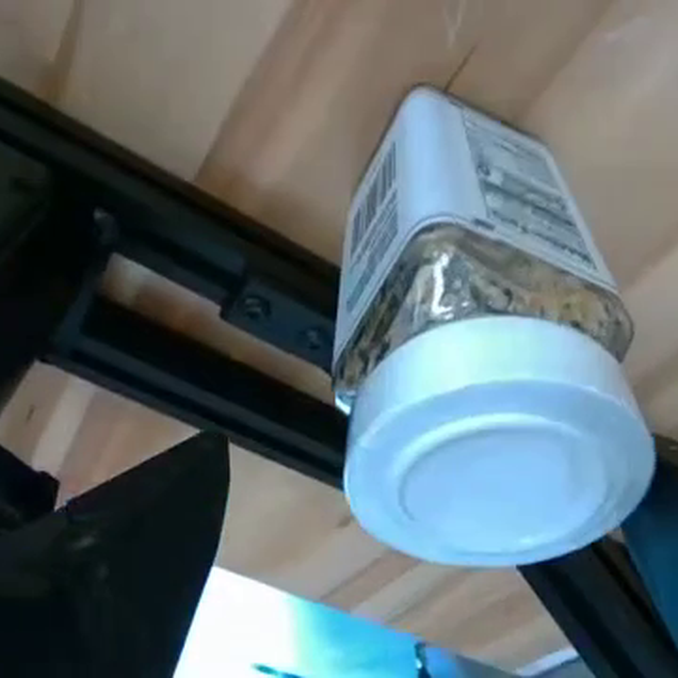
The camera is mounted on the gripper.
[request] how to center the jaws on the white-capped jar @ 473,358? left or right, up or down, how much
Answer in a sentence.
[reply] The lateral and vertical move bringing the gripper in line with the white-capped jar @ 473,358 is 0.2 inches to the right and 1.0 inches up.
